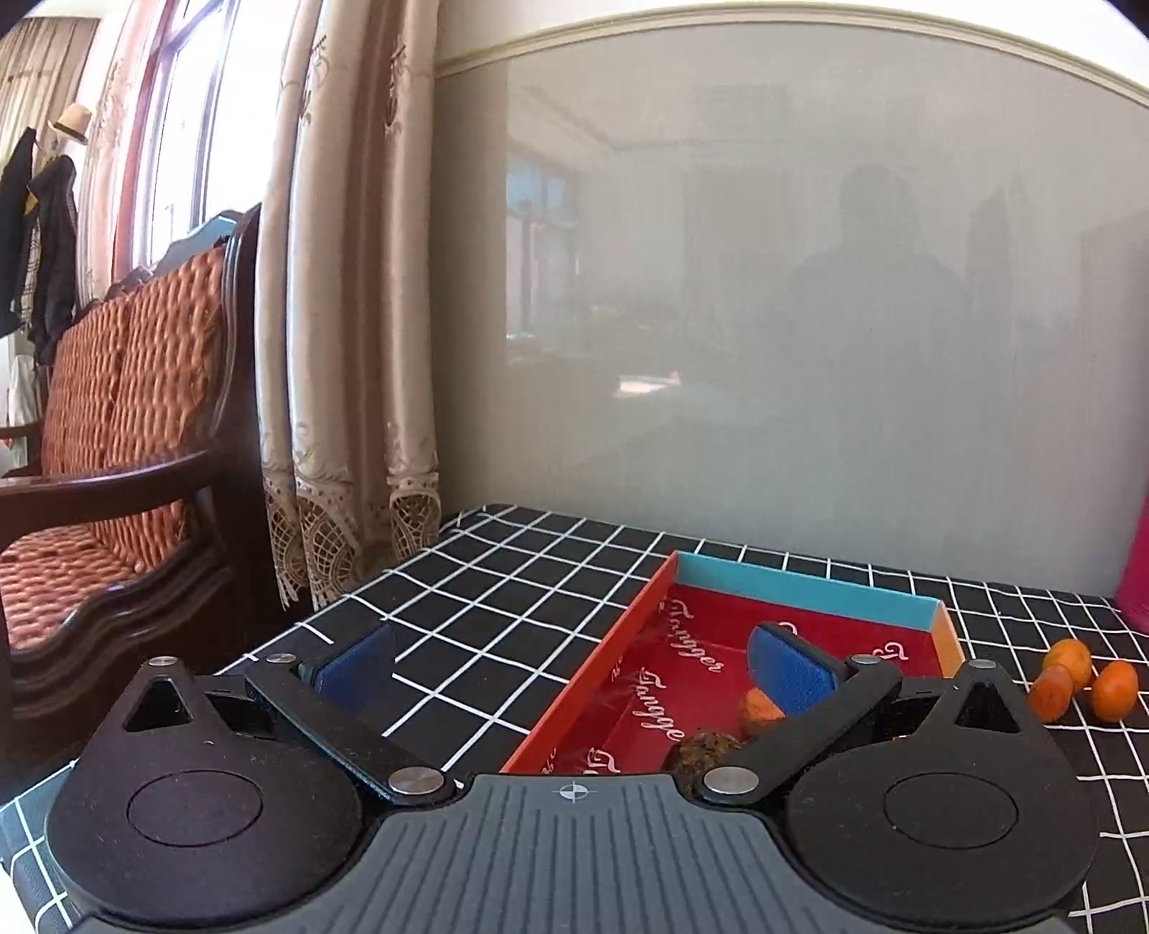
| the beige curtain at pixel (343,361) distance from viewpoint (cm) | 51.3 |
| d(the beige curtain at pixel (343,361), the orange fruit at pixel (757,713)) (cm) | 49.8 |
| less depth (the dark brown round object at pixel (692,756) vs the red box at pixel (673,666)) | dark brown round object |
